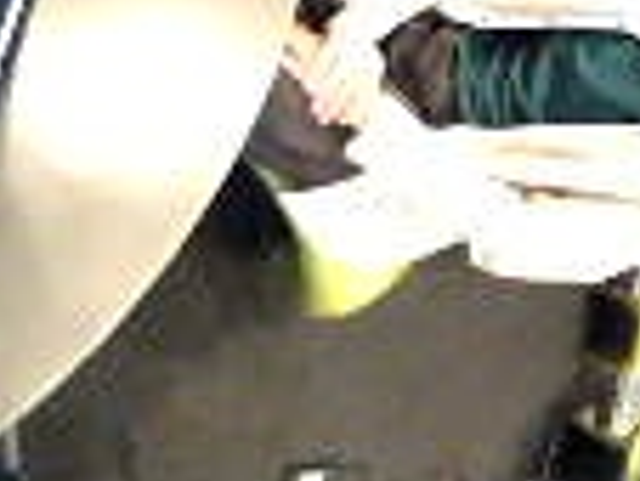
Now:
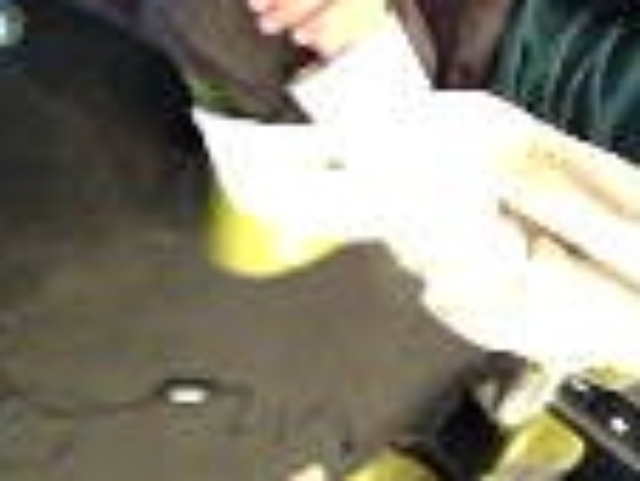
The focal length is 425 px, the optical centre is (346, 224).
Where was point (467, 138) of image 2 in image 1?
[456, 151]
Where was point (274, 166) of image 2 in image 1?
[345, 215]
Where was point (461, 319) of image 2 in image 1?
[502, 264]
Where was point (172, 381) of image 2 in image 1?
[296, 467]
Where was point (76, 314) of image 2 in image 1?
[200, 419]
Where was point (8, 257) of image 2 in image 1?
[135, 379]
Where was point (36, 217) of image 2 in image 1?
[154, 339]
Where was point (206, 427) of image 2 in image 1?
out of view
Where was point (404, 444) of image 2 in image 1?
out of view
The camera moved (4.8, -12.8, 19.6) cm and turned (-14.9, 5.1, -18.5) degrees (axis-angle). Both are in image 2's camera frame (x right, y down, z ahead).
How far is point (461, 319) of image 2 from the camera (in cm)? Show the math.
In image 1: (502, 264)
Lens distortion: small
Without the rotation = (502, 264) rotated by (14.9, -5.1, 18.5) degrees = (458, 195)
Shift in y = 195 − 319 = -124 px
Pixels from centre = 195 − 224 = -29 px
Depth = (focal length × move down − pixels from centre × move ahead) / shift = (425 × (-12.8) − (-29) × 19.6) / (-124) = (-5440 − (-568.4)) / (-124) = -4871.6 / (-124) = 39.3 cm
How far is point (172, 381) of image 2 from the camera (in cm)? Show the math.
In image 1: (296, 467)
Lens distortion: too large to triangulate
Depth ≈ 114.2 cm
